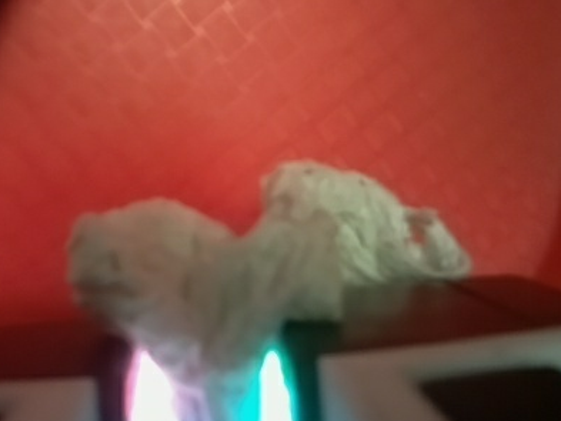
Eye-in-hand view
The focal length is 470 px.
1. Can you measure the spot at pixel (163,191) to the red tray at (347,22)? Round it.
roughly 0.06 metres
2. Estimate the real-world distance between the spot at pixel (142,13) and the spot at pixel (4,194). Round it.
roughly 0.05 metres
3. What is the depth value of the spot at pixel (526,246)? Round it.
roughly 0.14 metres
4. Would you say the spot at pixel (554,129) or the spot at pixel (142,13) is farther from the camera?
the spot at pixel (554,129)
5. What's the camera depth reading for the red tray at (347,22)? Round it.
roughly 0.11 metres
